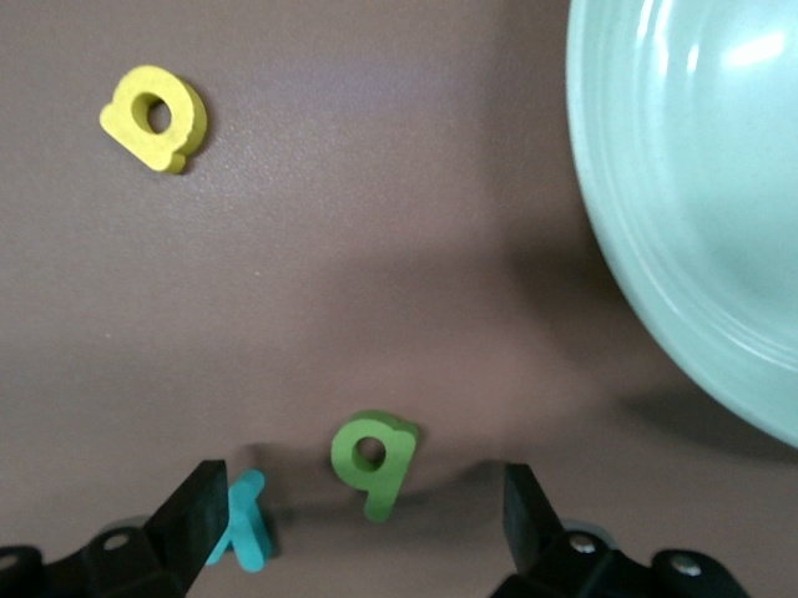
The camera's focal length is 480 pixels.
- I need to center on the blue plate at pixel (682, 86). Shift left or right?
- Right.
